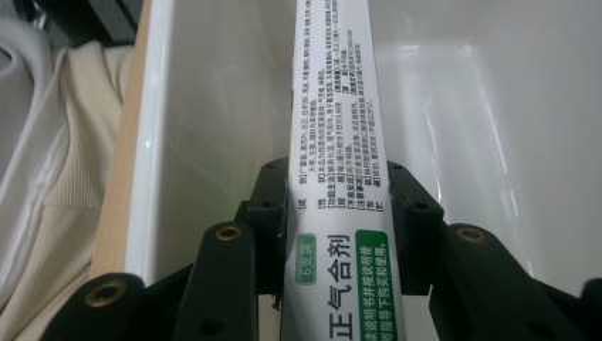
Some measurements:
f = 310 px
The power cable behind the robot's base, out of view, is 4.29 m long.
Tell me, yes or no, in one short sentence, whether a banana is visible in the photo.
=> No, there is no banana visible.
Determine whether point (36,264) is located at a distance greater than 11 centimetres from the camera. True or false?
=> true
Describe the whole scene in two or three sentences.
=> A black gripper holds a white and green carton printed with Chinese text between its jaws. Behind it is a glossy white container, mostly empty in view. Grey and beige fabric lies to the left, beyond a light brown edge.
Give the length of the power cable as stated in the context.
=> 4.29 m
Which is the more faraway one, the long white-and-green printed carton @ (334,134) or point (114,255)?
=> point (114,255)
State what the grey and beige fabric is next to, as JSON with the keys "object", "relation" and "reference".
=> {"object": "grey and beige fabric", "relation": "next to", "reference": "white container"}
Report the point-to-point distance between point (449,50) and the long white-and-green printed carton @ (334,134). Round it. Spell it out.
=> twenty-one centimetres
